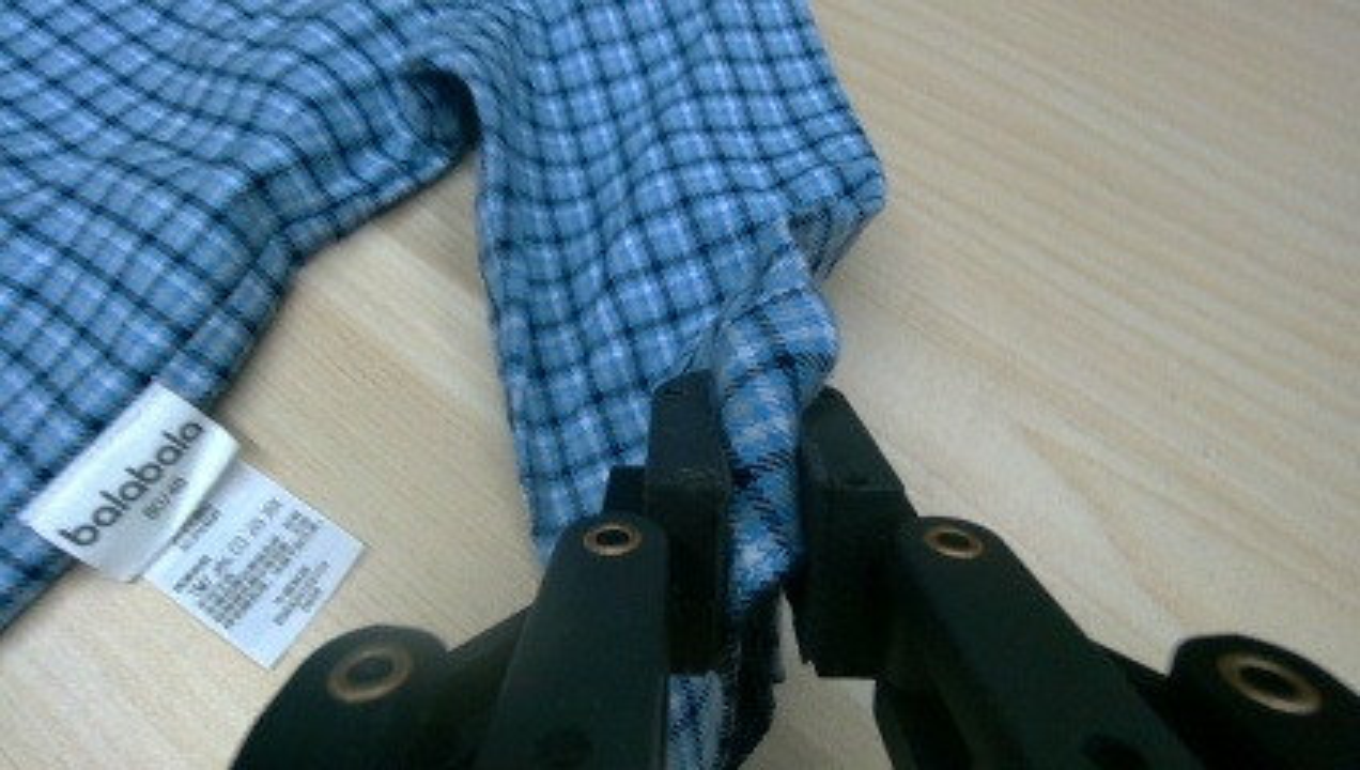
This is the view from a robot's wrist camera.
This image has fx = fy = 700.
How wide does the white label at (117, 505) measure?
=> about 2.1 cm
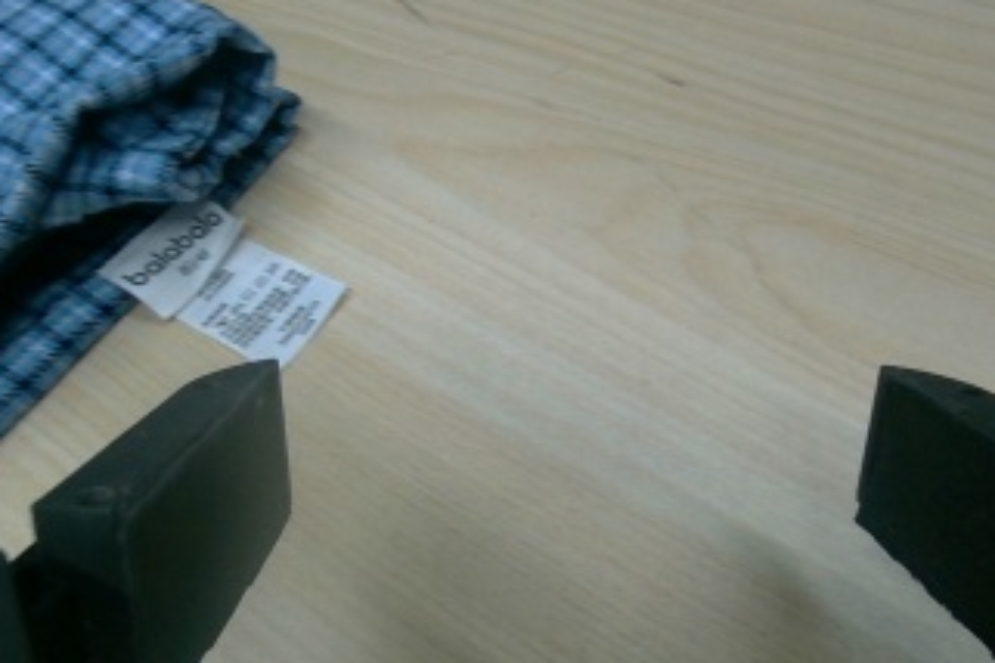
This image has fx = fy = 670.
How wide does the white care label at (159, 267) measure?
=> about 1.8 cm
